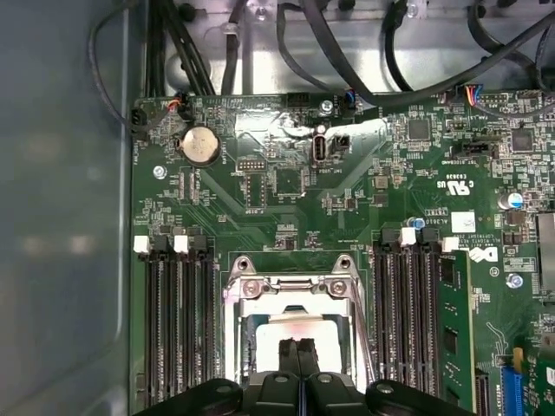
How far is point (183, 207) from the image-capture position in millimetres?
192

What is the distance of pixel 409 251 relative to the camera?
0.182m

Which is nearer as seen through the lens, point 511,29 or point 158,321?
point 158,321

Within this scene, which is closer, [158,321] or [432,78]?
[158,321]

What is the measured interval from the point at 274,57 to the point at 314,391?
0.185m

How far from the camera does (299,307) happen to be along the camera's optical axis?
0.596 feet

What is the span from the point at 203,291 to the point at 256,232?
0.139ft

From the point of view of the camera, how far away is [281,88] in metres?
0.210

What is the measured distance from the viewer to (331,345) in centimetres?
17.7

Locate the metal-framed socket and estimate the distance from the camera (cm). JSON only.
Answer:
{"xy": [294, 287], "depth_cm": 18.4}

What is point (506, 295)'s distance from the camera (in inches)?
7.33

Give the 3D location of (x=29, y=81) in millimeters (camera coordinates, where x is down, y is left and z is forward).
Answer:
(-46, 86, 119)

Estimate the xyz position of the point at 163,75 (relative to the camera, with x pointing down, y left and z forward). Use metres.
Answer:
(-0.085, 0.070, 0.215)

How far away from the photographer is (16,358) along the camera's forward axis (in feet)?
0.362

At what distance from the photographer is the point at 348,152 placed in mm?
193

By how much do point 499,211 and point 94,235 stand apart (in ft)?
0.692

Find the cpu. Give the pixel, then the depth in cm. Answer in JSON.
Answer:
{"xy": [295, 328], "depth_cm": 17.7}

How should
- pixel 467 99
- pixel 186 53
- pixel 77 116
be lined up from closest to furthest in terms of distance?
pixel 77 116 → pixel 467 99 → pixel 186 53
